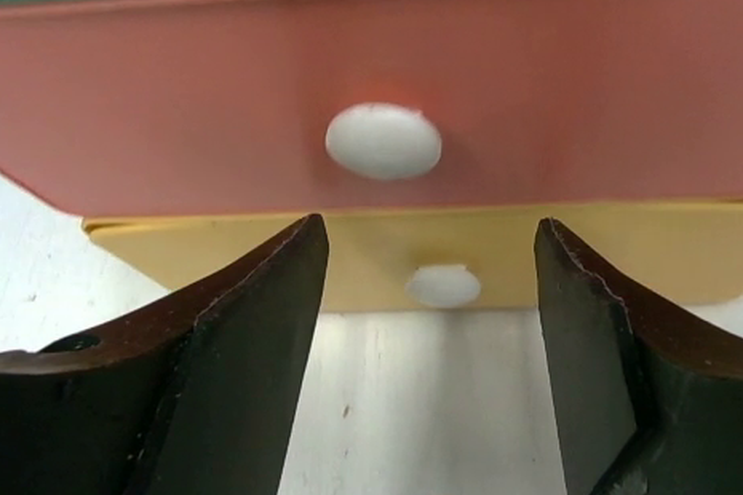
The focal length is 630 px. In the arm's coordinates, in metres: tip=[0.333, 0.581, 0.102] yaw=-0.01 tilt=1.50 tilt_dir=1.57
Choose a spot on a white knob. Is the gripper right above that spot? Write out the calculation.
White knob: at (385, 142)
Spot straight below the gripper: (429, 234)
Error right in the picture ≈ -0.002 m
Error up in the picture ≈ -0.005 m, after correcting for the viewing angle (in raw pixels, the point is above the landing spot)
Picture right, in the arm's axes = (cos(yaw), sin(yaw)) = (cos(-0.01), sin(-0.01)) = (1.000, -0.010)
Picture up, in the arm's axes = (-sin(yaw), cos(yaw)) = (0.010, 1.000)
Move = error right × picture right + error up × picture up = -0.002 × (1.000, -0.010) + (-0.005) × (0.010, 1.000) = (-0.002, -0.005) m
New position = tip + move = (0.333, 0.581) + (-0.002, -0.005) = (0.331, 0.576) m
Distance to move = √((-0.002)² + (-0.005)²) = 0.005 m
Lined up (within 0.02 m)? 0.005 < 0.02, so yes
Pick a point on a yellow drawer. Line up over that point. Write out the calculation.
Yellow drawer: at (699, 251)
Spot straight below the gripper: (429, 234)
Error right in the picture ≈ 0.067 m
Error up in the picture ≈ 0.003 m
Picture right, in the arm's axes = (cos(yaw), sin(yaw)) = (cos(-0.01), sin(-0.01)) = (1.000, -0.010)
Picture up, in the arm's axes = (-sin(yaw), cos(yaw)) = (0.010, 1.000)
Move = error right × picture right + error up × picture up = 0.067 × (1.000, -0.010) + 0.003 × (0.010, 1.000) = (0.067, 0.002) m
New position = tip + move = (0.333, 0.581) + (0.067, 0.002) = (0.400, 0.583) m
Distance to move = √(0.067² + 0.002²) = 0.067 m
Already lined up (within 0.02 m)? 0.067 ≥ 0.02, so no
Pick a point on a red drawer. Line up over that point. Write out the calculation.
Red drawer: at (731, 74)
Spot straight below the gripper: (429, 234)
Error right in the picture ≈ 0.056 m
Error up in the picture ≈ -0.001 m
Picture right, in the arm's axes = (cos(yaw), sin(yaw)) = (cos(-0.01), sin(-0.01)) = (1.000, -0.010)
Picture up, in the arm's axes = (-sin(yaw), cos(yaw)) = (0.010, 1.000)
Move = error right × picture right + error up × picture up = 0.056 × (1.000, -0.010) + (-0.001) × (0.010, 1.000) = (0.056, -0.002) m
New position = tip + move = (0.333, 0.581) + (0.056, -0.002) = (0.389, 0.579) m
Distance to move = √(0.056² + (-0.002)²) = 0.056 m
Already lined up (within 0.02 m)? 0.056 ≥ 0.02, so no
